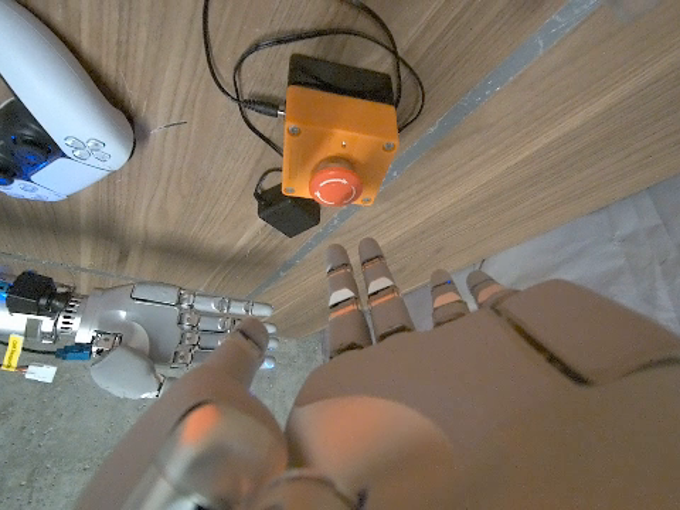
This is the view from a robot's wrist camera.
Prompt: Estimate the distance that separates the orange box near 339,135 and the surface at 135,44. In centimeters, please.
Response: 15.4 cm

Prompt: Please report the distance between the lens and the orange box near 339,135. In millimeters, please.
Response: 216 mm

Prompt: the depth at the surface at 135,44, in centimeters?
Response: 23.0 cm

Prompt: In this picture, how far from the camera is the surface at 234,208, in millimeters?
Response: 391 mm

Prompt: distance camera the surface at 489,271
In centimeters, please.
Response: 49.7 cm

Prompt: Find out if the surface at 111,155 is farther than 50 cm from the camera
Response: no

